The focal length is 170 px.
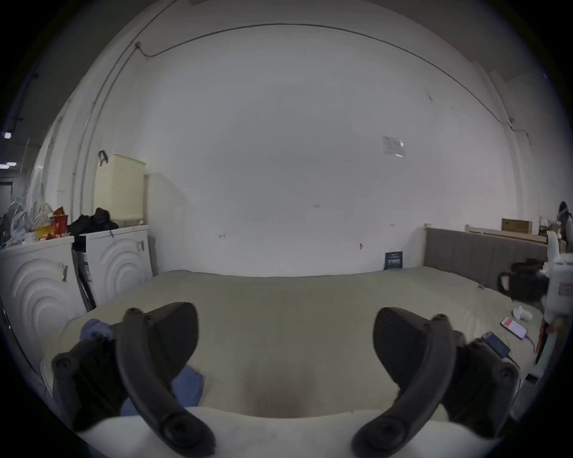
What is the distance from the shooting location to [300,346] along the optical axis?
43.0 centimetres

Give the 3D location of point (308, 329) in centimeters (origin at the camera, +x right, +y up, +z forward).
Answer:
(7.3, -34.5, 51.9)

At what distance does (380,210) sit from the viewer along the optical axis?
1.12 meters

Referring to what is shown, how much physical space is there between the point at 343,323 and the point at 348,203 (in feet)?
2.65

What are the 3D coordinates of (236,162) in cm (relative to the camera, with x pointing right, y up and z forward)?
(-34.5, 45.8, 106.9)

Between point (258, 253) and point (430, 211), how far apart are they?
1.49 metres

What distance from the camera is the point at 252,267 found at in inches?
44.50

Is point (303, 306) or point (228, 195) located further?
point (228, 195)

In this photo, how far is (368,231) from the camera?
1.13m

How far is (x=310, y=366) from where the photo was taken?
1.132 feet

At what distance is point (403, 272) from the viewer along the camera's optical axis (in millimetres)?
1012

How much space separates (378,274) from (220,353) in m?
1.05

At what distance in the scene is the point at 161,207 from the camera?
108.4cm

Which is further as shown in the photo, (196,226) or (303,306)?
(196,226)

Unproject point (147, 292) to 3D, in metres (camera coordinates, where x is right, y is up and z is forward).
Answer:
(-0.748, -0.337, 0.668)

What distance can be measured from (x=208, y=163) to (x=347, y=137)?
1019 mm

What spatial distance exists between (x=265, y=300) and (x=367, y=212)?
0.90m

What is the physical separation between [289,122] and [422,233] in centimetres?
136.4

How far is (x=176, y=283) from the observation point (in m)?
0.84

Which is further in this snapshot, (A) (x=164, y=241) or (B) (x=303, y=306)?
(A) (x=164, y=241)

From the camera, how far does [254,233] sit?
111.4cm
